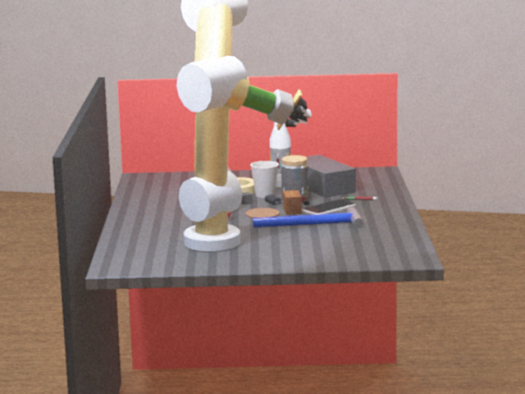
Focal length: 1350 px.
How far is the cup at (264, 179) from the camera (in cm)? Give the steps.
Physical size ≈ 6.5 cm
Edge pixels: (253, 179), (276, 179)
Apparent size = 276 - 253 = 23 px
Depth = focal length × physical size / apparent size = 1350 × 6.5 / 23 = 381.5 cm
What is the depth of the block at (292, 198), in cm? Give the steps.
Physical size ≈ 6.5 cm
Edge pixels: (292, 190), (292, 213)
Apparent size = 213 - 190 = 23 px
Depth = focal length × physical size / apparent size = 1350 × 6.5 / 23 = 381.5 cm
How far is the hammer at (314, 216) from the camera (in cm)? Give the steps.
Physical size ≈ 23.0 cm
Edge pixels: (272, 216), (360, 217)
Apparent size = √((360 - 272)² + (217 - 216)²) = 88 px
Depth = focal length × physical size / apparent size = 1350 × 23.0 / 88 = 352.8 cm
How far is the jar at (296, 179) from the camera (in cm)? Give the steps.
Physical size ≈ 7.3 cm
Edge pixels: (281, 179), (308, 179)
Apparent size = 308 - 281 = 27 px
Depth = focal length × physical size / apparent size = 1350 × 7.3 / 27 = 365.0 cm
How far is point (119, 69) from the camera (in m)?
6.323
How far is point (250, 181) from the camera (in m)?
3.898
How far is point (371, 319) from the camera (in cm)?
438.0
